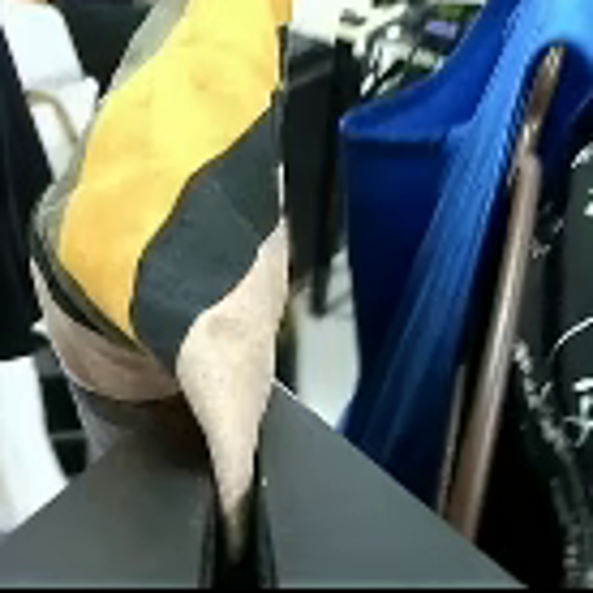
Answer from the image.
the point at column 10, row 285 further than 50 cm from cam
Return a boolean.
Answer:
True
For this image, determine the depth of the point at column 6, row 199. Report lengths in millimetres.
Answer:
1180 mm from the camera.
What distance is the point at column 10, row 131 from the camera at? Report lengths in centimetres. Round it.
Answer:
117 cm.
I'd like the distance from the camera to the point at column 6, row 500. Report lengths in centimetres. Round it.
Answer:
The depth is 148 cm.
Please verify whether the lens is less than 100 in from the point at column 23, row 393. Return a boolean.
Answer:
True
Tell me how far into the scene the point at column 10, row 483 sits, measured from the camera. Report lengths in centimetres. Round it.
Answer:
Around 149 cm.
